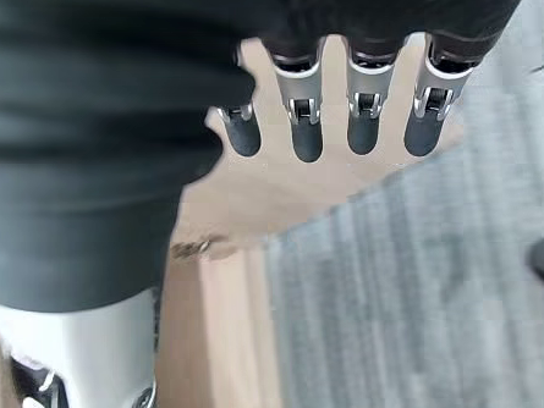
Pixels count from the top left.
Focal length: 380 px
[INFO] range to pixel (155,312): 7 centimetres.
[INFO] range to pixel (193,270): 81 centimetres.
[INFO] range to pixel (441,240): 61 centimetres.
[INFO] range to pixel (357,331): 67 centimetres.
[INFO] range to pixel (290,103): 15 centimetres.
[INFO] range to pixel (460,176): 61 centimetres.
